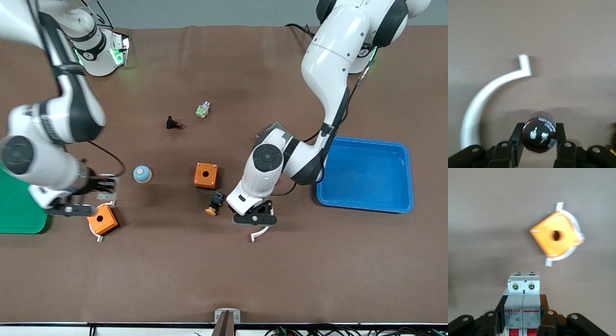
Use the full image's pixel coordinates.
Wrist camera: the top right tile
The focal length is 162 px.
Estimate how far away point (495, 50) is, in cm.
20.7
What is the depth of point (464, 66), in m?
0.203
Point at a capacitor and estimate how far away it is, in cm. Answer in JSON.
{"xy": [538, 131], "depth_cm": 13.6}
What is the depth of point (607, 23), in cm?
22.0
